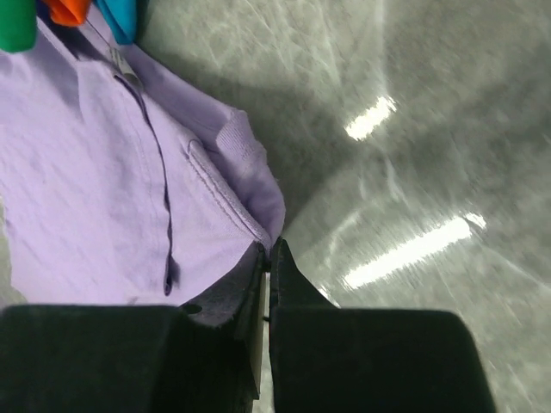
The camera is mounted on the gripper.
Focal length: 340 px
What is the distance between the camera and the spot at 451,36? Roughly is fine. Close to 5 in.
Estimate depth: the spot at 132,52. Roughly is fine. Roughly 8 in from the viewpoint.
I need to know if the spot at 442,257 is closer than 5 in to the camera. Nope.
